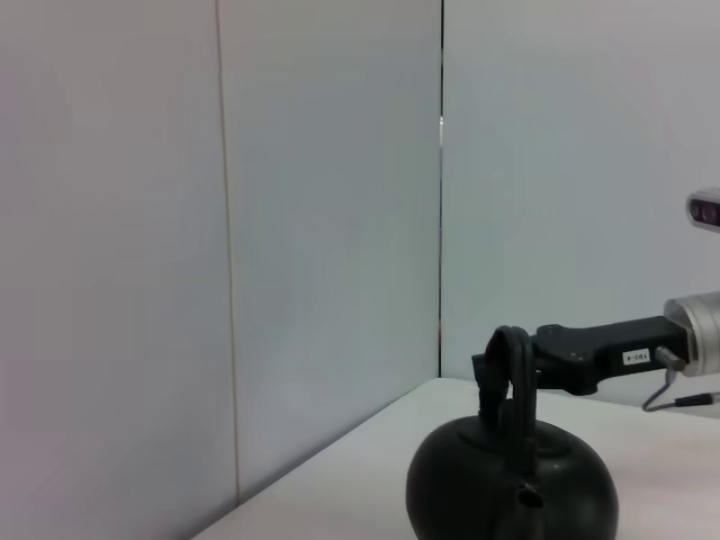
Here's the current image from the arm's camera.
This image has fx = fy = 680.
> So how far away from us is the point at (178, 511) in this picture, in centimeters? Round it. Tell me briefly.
Somewhere near 55 cm.
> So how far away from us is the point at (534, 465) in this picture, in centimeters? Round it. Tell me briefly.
Somewhere near 44 cm.
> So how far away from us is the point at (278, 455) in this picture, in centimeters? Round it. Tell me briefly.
Somewhere near 66 cm.
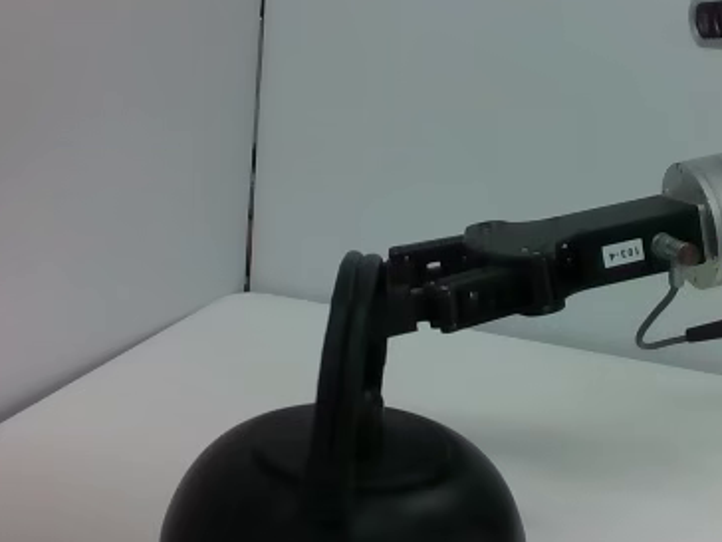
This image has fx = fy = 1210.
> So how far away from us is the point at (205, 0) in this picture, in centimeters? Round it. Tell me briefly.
Somewhere near 81 cm.
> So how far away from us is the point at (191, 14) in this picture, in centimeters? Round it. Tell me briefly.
Somewhere near 80 cm.
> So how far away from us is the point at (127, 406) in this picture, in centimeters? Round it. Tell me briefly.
Somewhere near 71 cm.
